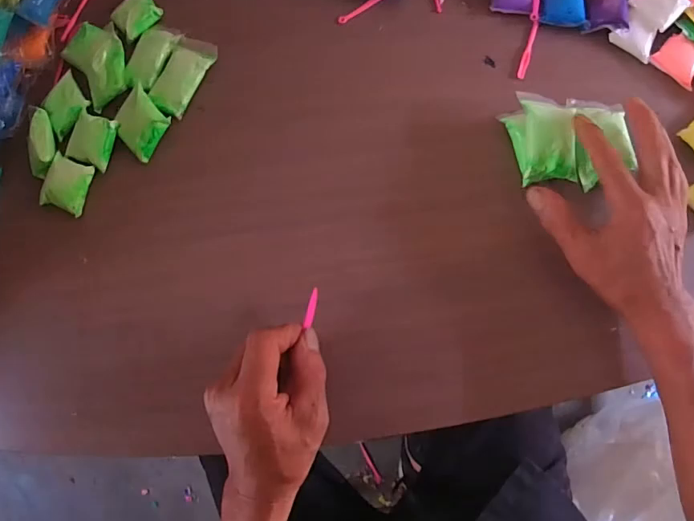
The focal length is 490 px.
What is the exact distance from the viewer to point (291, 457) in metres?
0.320

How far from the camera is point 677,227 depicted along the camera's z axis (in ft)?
0.999

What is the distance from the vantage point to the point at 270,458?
1.024ft

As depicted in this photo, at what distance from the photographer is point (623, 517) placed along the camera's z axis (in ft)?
2.107

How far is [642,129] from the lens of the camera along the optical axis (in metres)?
0.315

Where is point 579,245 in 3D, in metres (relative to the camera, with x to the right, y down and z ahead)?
(0.168, -0.010, 0.329)

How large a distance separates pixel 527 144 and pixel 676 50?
22.3cm

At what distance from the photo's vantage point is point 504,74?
0.408m

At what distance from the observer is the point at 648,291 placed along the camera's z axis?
303 millimetres

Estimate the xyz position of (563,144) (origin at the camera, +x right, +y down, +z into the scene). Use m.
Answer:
(0.168, -0.093, 0.355)

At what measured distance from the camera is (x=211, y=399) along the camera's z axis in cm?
32.6

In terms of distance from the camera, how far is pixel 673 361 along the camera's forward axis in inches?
11.44

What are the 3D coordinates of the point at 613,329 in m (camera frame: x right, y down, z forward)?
(0.215, 0.060, 0.360)
